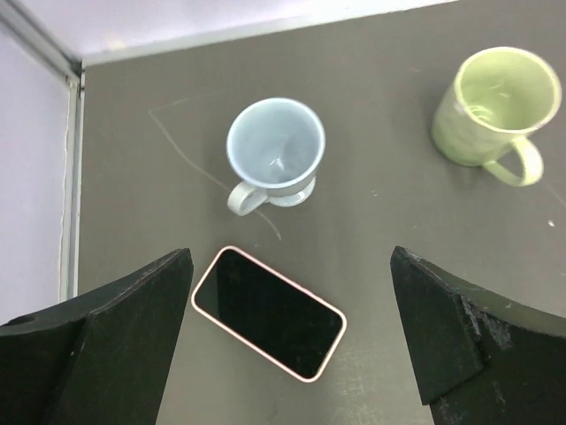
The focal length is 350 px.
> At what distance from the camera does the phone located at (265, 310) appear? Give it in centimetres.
about 34.8 centimetres
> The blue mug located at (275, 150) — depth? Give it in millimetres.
about 369 millimetres
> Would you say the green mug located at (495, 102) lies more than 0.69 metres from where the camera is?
nope
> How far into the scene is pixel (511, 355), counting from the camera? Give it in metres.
about 0.068 metres
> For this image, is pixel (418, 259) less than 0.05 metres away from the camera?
nope
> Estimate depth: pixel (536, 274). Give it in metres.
about 0.342 metres
